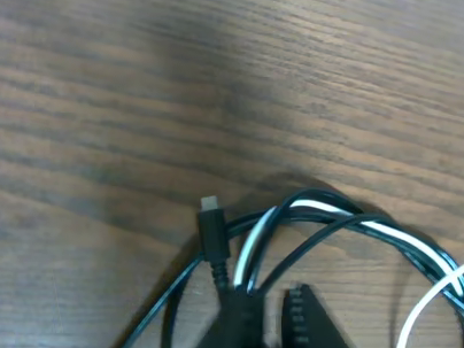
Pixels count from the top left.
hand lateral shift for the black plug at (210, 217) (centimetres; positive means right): -2.7
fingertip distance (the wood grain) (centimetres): 12.8
